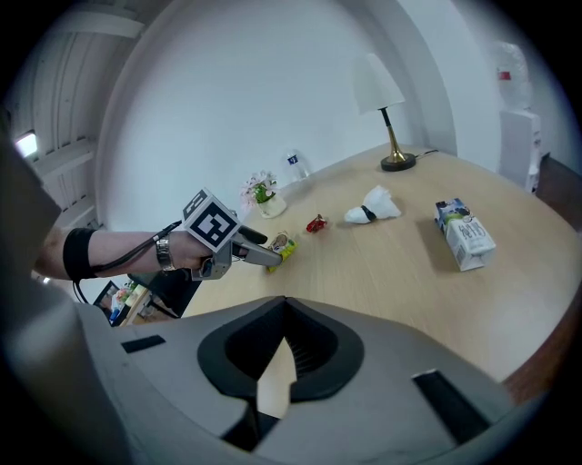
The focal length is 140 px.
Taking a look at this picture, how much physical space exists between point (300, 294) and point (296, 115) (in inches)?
35.60

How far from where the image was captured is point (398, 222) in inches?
9.11

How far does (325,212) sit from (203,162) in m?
1.013

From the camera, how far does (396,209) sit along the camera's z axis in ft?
0.759

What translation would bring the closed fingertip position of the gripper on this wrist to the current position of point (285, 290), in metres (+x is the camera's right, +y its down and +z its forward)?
(0.005, 0.063, 0.148)

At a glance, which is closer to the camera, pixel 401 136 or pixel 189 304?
pixel 189 304

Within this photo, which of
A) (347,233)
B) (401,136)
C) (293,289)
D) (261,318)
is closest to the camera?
(261,318)

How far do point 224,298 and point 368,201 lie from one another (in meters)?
0.419

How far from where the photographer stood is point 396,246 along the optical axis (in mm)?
199

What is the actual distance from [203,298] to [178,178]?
3.784ft

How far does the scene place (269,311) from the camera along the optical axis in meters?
0.082

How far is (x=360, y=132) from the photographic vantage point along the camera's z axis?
0.654 metres

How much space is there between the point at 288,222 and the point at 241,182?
0.677 m

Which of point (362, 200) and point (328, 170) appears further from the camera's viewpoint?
point (328, 170)

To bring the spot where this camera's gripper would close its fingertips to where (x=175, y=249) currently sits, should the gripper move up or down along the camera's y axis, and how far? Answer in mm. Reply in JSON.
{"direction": "up", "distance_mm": 23}

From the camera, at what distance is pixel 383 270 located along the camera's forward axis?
0.184m

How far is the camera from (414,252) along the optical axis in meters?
0.171

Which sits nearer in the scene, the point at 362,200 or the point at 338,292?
the point at 338,292

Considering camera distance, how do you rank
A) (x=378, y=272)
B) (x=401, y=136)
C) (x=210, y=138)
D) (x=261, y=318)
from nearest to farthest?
(x=261, y=318), (x=378, y=272), (x=401, y=136), (x=210, y=138)

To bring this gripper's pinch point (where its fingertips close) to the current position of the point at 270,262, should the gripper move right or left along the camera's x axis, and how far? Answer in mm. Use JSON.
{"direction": "left", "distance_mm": 26}

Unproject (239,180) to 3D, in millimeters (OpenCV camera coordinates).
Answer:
(-348, -374, 945)

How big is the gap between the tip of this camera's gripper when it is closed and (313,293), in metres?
0.136

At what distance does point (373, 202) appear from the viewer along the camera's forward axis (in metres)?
0.246

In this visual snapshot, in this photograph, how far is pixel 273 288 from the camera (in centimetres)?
27.5

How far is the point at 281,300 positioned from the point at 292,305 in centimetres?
1.0

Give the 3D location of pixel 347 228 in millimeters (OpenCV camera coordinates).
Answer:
(140, -6, 300)

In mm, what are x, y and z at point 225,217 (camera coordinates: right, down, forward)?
(-94, -20, 197)
